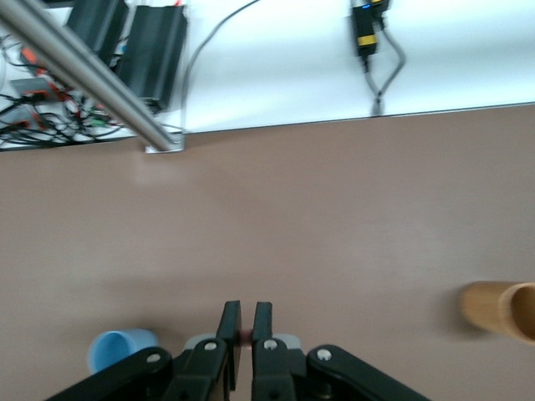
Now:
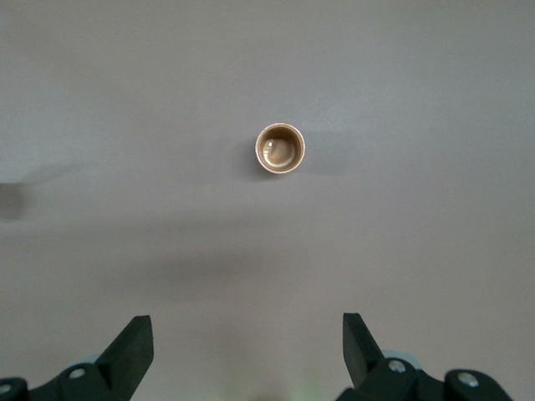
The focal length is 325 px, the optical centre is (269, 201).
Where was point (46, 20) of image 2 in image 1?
[237, 170]
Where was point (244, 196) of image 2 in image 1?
[447, 360]
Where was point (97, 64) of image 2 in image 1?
[281, 209]
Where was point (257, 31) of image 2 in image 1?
[448, 179]
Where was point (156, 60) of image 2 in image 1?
[342, 206]
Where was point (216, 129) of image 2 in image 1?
[408, 278]
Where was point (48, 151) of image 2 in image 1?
[221, 295]
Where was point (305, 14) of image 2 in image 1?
[498, 163]
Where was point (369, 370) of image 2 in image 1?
on the gripper
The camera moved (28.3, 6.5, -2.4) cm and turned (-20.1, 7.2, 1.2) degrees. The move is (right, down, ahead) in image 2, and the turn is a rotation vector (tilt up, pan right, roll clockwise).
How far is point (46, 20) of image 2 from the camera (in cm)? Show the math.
Match in image 1: (237, 170)
Lens distortion: small
Without the rotation = (237, 170) rotated by (20.1, -7.2, -1.2) degrees = (187, 45)
Parallax in x = 187 - 46 = 141 px
Pixels from centre = 187 - 269 = -82 px
Depth = (focal length · move right - pixels from centre · move ahead) / parallax = (325 · 28.3 - (-82) · (-2.4)) / 141 = (9197.5 - 196.8) / 141 = 9000.7 / 141 = 63.8 cm
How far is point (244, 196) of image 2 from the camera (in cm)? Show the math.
Match in image 1: (447, 360)
Lens distortion: small
Without the rotation = (447, 360) rotated by (20.1, -7.2, -1.2) degrees = (385, 227)
Parallax in x = 385 - 244 = 141 px
Pixels from centre = 385 - 269 = 116 px
Depth = (focal length · move right - pixels from centre · move ahead) / parallax = (325 · 28.3 - 116 · (-2.4)) / 141 = (9197.5 - (-278.4)) / 141 = 9475.9 / 141 = 67.2 cm
